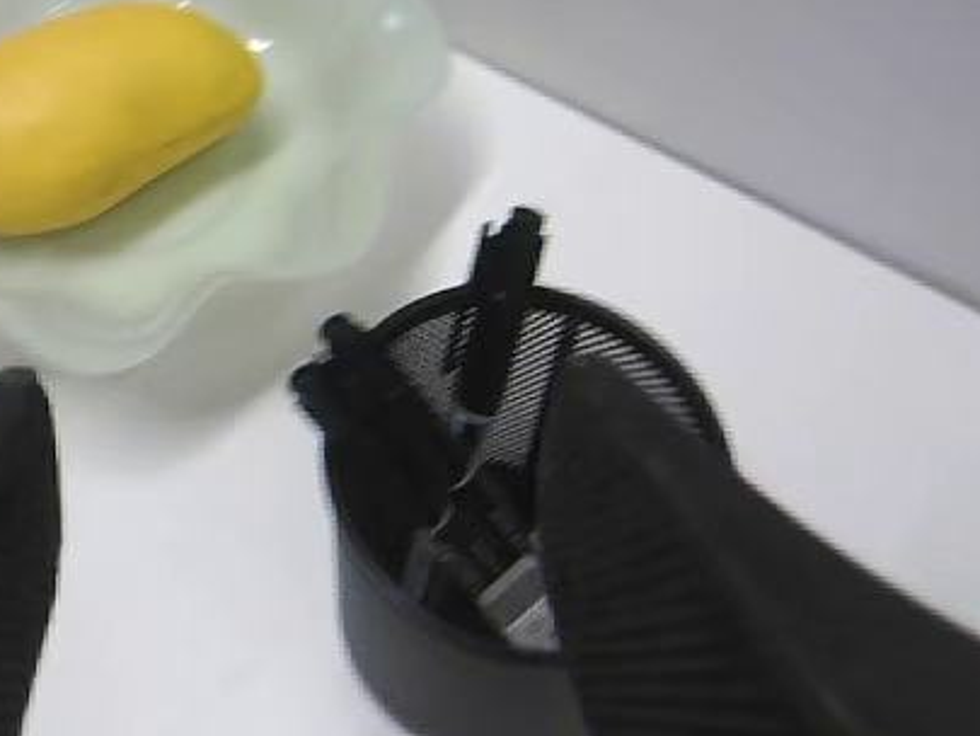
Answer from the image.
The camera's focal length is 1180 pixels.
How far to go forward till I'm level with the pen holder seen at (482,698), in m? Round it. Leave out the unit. 0.08
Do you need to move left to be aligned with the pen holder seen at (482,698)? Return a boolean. false
